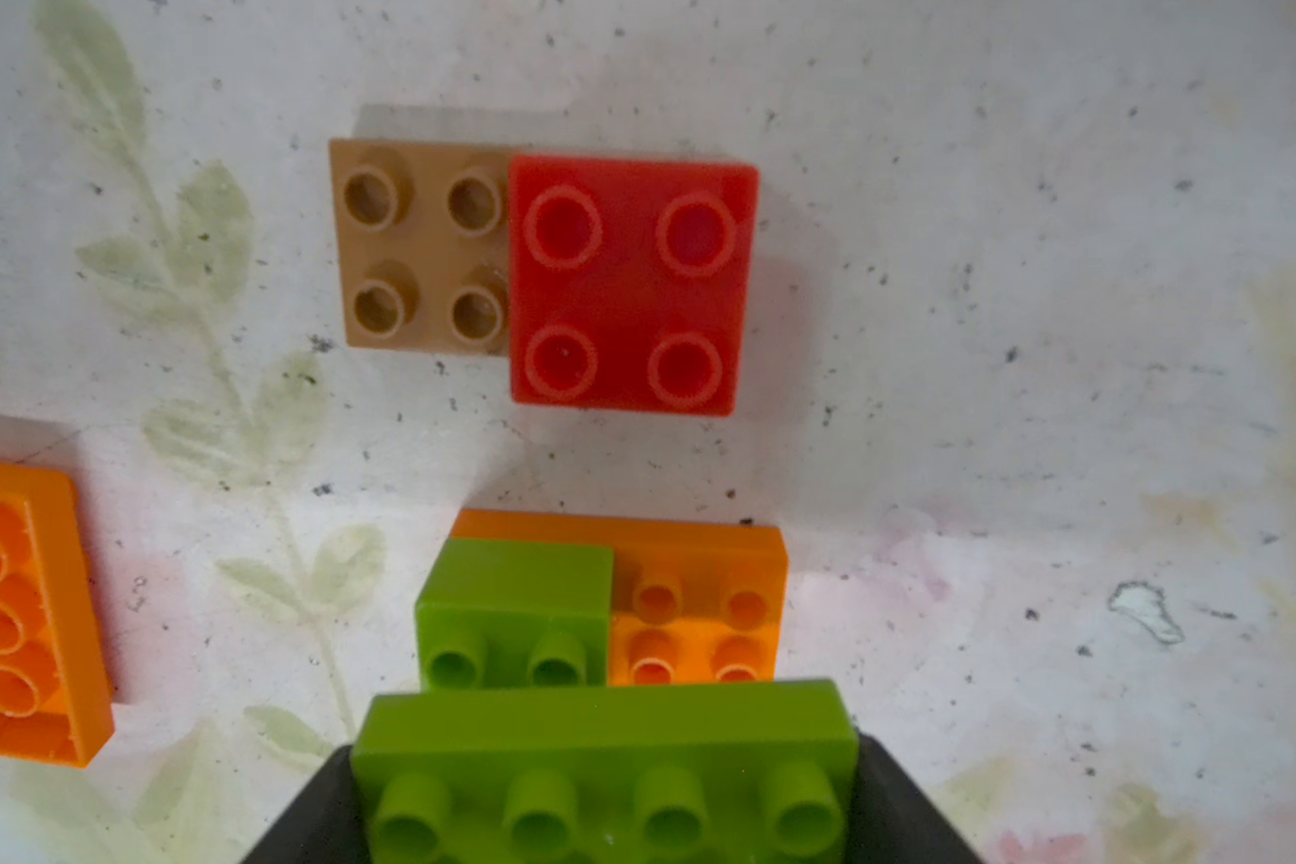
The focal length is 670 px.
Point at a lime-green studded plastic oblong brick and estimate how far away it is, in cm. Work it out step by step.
Pixel: (655, 805)
Opposite edges: (370, 823), (846, 812)
Size in pixels = √((846 - 370)² + (823 - 812)²) = 476 px
Actual size ≈ 5.7 cm
Distance = focal length × actual size / size in pixels = 670 × 5.7 / 476 = 8.0 cm
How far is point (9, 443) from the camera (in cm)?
13.7
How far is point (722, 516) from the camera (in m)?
0.131
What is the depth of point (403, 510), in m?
0.136
